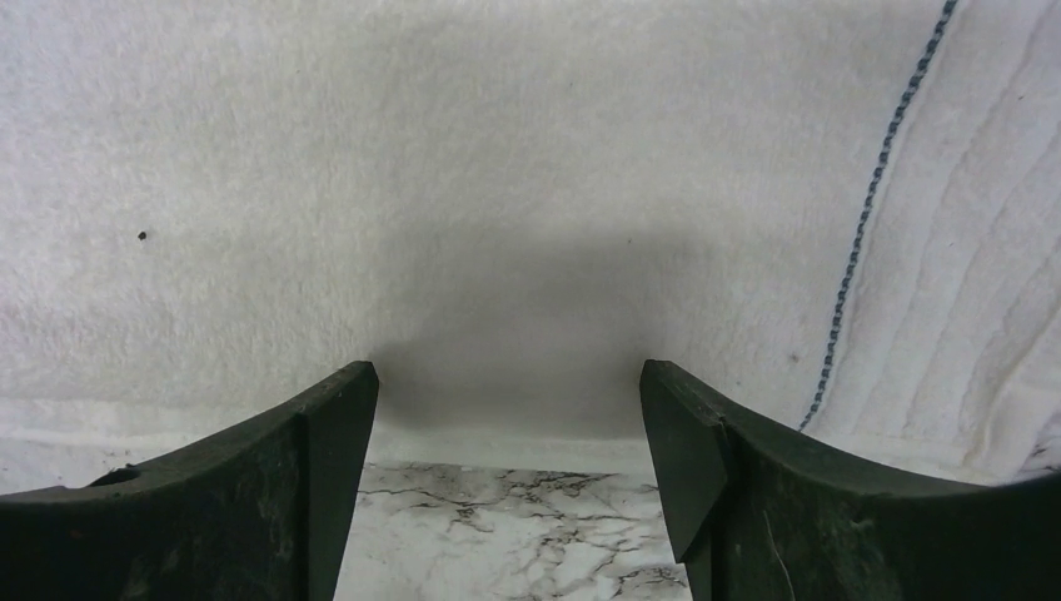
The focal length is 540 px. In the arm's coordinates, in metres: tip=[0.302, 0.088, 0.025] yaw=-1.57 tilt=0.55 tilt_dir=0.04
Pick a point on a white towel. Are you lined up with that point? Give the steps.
White towel: pixel (506, 197)
Where the gripper would land: (512, 350)
Error right in the picture ~ -0.001 m
Error up in the picture ~ 0.045 m
Picture right, in the arm's axes = (cos(yaw), sin(yaw)) = (cos(-1.57), sin(-1.57)) = (0.001, -1.000)
Picture up, in the arm's axes = (-sin(yaw), cos(yaw)) = (1.000, 0.001)
Move = error right * picture right + error up * picture up = -0.001 * (0.001, -1.000) + 0.045 * (1.000, 0.001) = (0.045, 0.001) m
Target = tip + move = (0.302, 0.088) + (0.045, 0.001) = (0.347, 0.089) m
Distance to move = sqrt(0.045**2 + 0.001**2) = 0.045 m
Lined up (within 0.02 m)? 0.045 >= 0.02, so no
